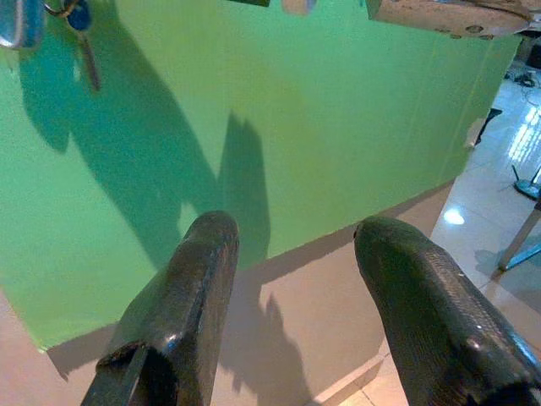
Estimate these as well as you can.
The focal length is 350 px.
Query: Less than 0.39 meters from the camera: is that where the surface at 79,19 is?
A. Yes B. No
Result: A
Query: Distance from the surface at 38,78 to the surface at 194,65?
A. 0.049 meters B. 0.090 meters
Result: B
Query: Find the distance between the surface at 173,38 and the camera.
A. 0.386 meters B. 0.213 meters C. 0.118 meters
Result: B
Query: Compared with the surface at 284,141, is the surface at 194,65 closer to the camera?
A. Yes B. No
Result: A
Query: From the camera's point of view, is the surface at 390,61 more than 0.14 meters away?
A. No B. Yes
Result: B
Query: What's the as-the-crow-flies distance from the surface at 23,98 to the surface at 173,38?
A. 0.092 meters B. 0.147 meters
Result: A
Query: How far away from the viewer does the surface at 38,78 sit?
A. 0.189 meters B. 0.127 meters
Result: A
Query: What's the depth to the surface at 23,98?
A. 0.091 meters B. 0.191 meters C. 0.062 meters D. 0.131 meters
Result: B
